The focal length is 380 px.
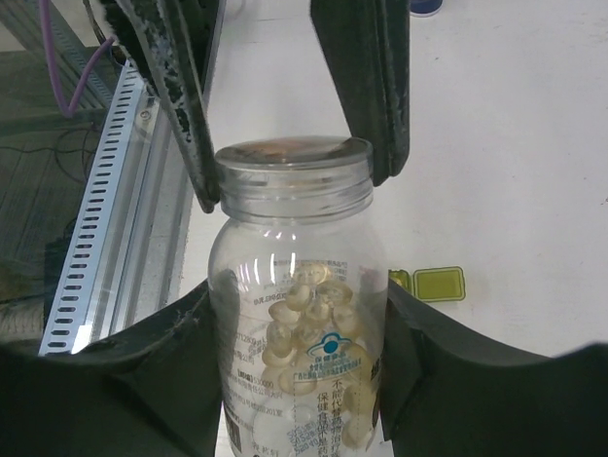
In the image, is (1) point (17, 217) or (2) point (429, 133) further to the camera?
(1) point (17, 217)

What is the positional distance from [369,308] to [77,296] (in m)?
0.37

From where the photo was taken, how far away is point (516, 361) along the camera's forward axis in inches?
2.44

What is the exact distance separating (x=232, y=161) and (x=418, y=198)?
320 millimetres

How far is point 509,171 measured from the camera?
379 millimetres

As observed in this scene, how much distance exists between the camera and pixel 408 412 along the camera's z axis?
0.292 feet

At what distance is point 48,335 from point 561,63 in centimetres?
61.6

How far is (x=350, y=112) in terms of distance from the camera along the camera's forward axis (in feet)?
0.33

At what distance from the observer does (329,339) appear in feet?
0.30

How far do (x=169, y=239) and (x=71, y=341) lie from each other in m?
0.13

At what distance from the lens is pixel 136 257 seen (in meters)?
0.38

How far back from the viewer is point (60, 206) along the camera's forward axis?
0.88 meters

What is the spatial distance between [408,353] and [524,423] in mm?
41

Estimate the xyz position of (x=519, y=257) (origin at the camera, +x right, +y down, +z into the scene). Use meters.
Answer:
(0.197, 0.027, 0.342)

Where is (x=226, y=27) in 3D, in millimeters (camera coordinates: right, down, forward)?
(-104, -267, 504)

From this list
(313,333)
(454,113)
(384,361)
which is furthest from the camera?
(454,113)

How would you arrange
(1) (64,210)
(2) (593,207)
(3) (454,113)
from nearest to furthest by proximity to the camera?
(2) (593,207) → (3) (454,113) → (1) (64,210)

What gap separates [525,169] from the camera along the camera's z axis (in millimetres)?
378

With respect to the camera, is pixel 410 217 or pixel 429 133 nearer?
pixel 410 217

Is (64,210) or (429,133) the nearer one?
(429,133)

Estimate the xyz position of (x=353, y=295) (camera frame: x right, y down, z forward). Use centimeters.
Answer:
(1.2, 1.6, 8.9)

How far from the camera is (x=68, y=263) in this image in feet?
1.27

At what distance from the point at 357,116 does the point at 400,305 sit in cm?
5.2
